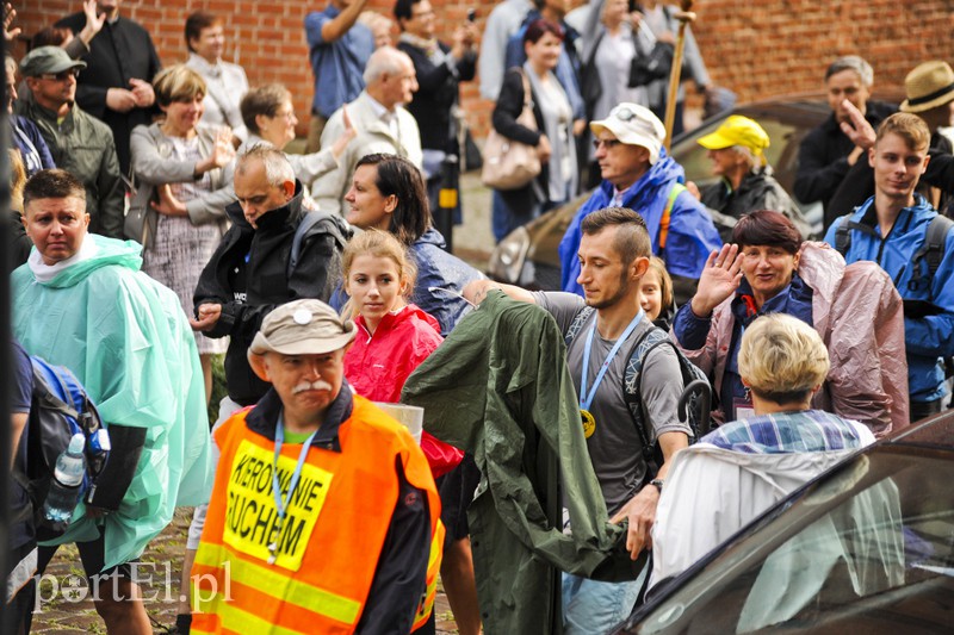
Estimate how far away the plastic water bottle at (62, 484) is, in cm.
842.0
